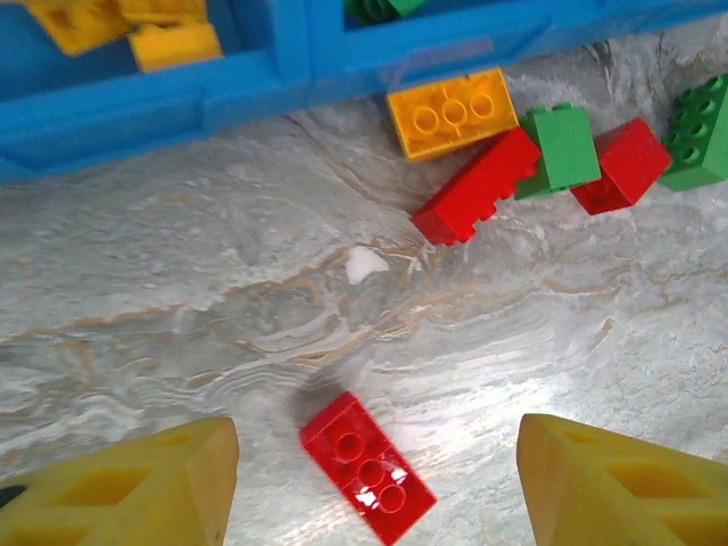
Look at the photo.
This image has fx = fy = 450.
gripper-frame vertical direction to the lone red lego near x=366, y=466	Down.
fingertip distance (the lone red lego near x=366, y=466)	4.8 inches.
